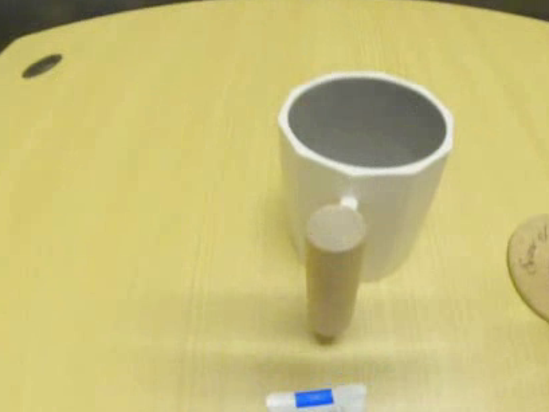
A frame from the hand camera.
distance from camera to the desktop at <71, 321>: 25.1 cm
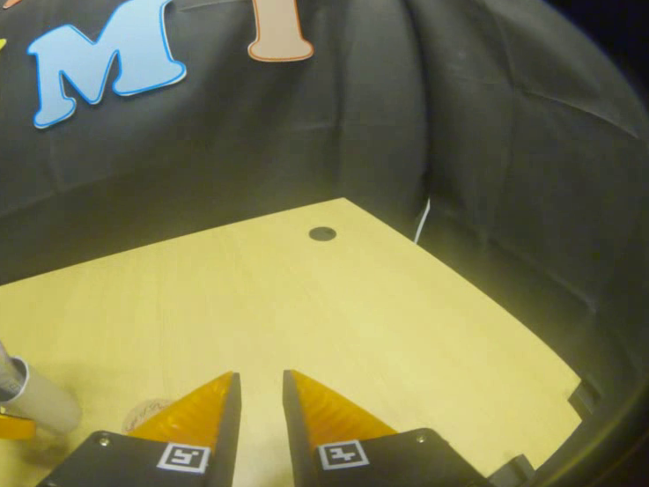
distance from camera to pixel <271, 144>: 59.1 cm
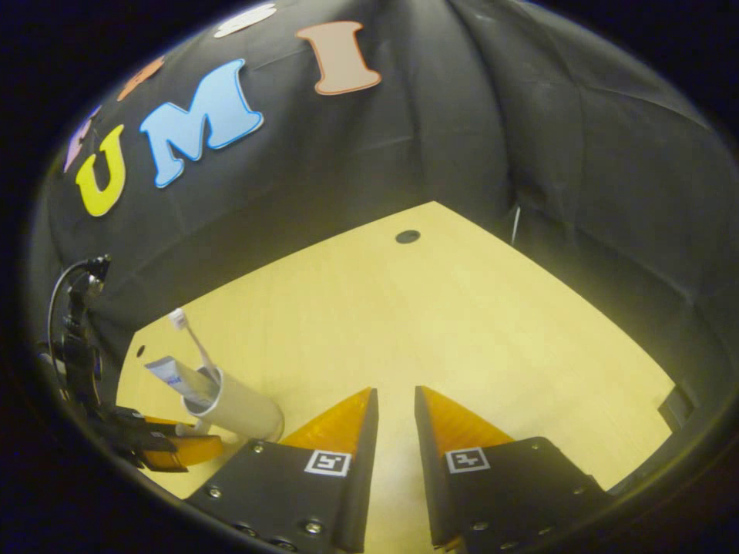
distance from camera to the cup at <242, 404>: 18.9 cm
